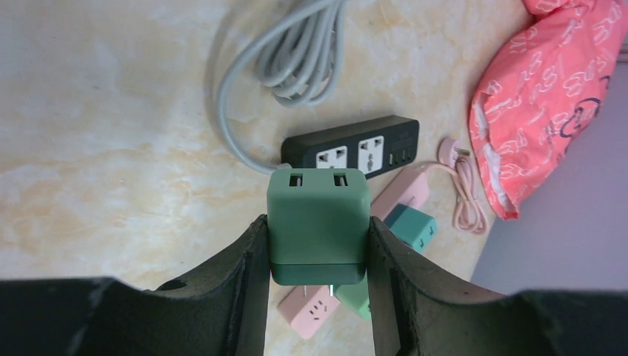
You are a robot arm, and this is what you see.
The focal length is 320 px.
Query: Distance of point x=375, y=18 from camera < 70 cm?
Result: Yes
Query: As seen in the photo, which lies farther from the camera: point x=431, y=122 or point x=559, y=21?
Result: Point x=559, y=21
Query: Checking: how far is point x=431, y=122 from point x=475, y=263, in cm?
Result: Approx. 42.7 cm
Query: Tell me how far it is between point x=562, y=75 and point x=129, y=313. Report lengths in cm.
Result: Approx. 67.0 cm
